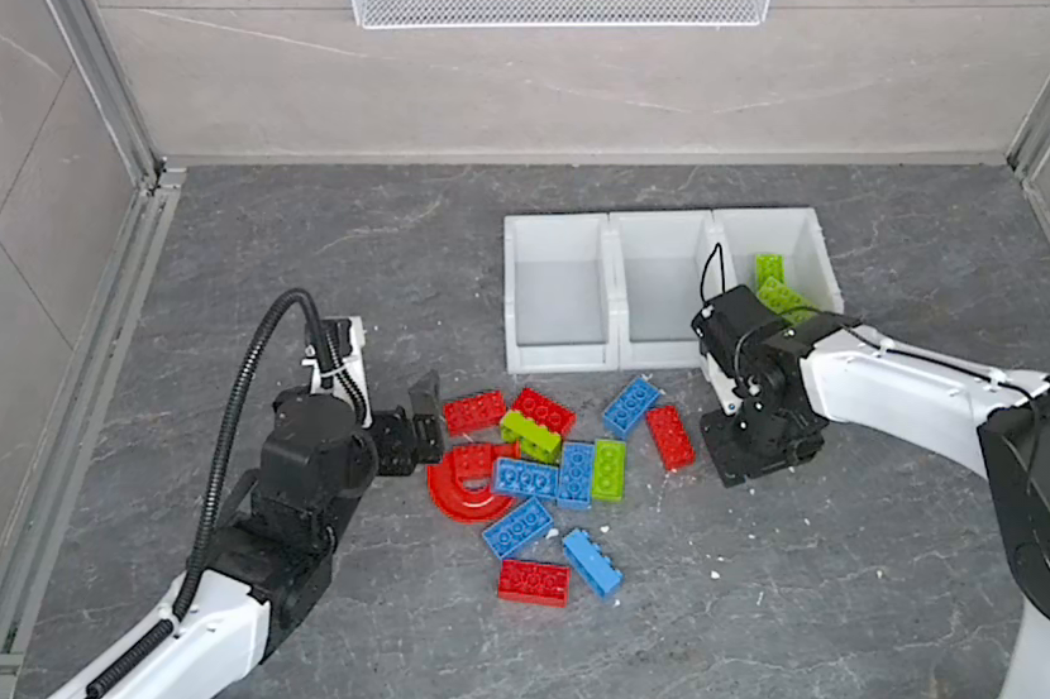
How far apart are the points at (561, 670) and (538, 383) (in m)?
0.30
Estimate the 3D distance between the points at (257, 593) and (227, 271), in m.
0.60
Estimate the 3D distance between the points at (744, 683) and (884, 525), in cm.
21.6
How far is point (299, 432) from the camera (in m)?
0.64
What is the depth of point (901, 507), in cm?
93.2
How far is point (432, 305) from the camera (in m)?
1.09
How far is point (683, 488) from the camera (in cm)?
94.2
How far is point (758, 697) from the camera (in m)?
0.81
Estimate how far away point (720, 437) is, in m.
0.87
